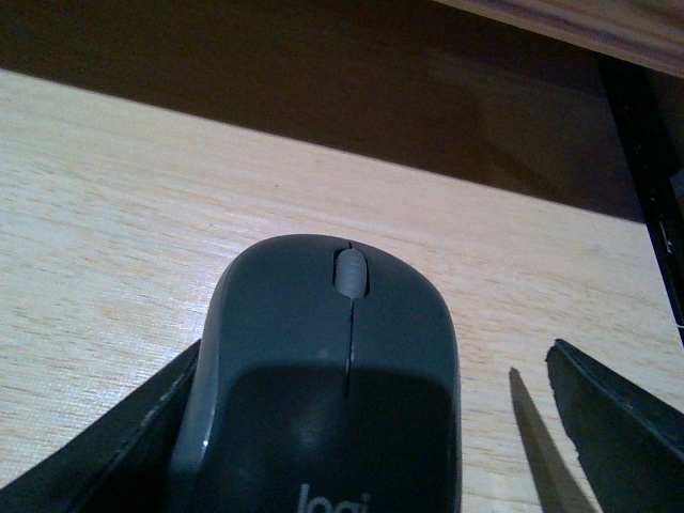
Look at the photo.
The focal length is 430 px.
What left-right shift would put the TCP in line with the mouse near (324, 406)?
left by 1.1cm
